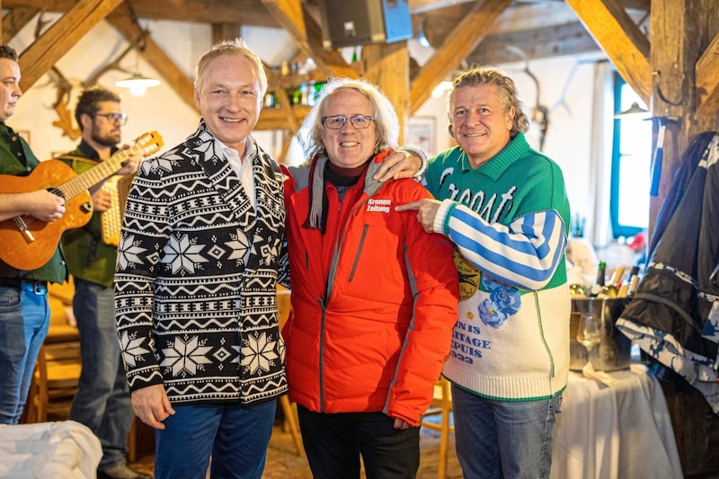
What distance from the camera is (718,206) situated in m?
2.87

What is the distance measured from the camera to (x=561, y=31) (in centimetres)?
727

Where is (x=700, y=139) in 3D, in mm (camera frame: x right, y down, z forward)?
(1389, -406, 3080)

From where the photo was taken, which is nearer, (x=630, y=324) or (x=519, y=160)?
(x=519, y=160)

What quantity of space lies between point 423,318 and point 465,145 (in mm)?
537

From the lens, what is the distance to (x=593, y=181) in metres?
7.10

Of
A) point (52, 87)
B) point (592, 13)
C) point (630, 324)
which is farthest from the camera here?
point (52, 87)

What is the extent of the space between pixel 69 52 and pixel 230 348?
5397 millimetres

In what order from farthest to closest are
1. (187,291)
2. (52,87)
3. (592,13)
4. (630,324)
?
(52,87)
(592,13)
(630,324)
(187,291)

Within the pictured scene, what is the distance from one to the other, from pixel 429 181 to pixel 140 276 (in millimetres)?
944

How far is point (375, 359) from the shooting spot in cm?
188

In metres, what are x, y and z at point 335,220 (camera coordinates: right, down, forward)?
(-0.06, -0.05, 1.93)

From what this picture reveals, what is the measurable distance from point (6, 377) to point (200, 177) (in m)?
1.30

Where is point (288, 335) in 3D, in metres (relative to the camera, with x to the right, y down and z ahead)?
(-0.19, 0.26, 2.03)

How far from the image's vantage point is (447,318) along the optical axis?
189 centimetres

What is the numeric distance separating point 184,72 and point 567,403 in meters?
5.34

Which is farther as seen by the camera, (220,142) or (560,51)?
(560,51)

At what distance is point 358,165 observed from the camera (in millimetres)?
1991

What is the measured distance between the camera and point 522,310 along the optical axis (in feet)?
6.60

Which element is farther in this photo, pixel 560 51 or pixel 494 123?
pixel 560 51

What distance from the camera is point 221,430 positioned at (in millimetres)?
1916

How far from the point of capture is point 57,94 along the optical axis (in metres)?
6.32

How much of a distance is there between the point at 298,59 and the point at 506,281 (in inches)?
230
